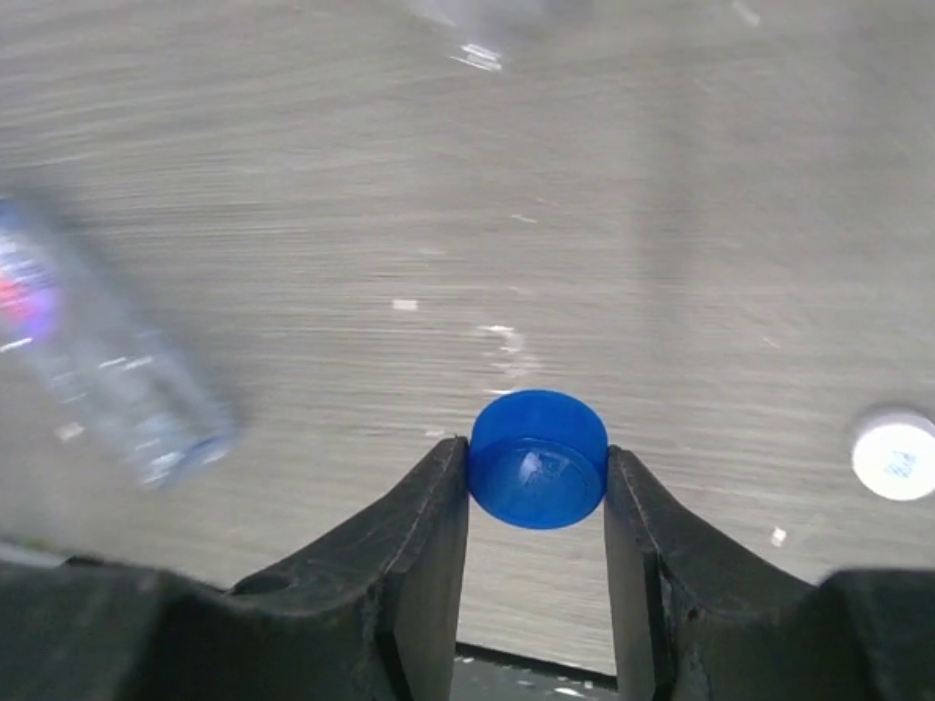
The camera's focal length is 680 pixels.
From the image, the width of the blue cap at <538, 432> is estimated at 2.6 cm.
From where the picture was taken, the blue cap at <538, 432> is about 13.0 cm away.
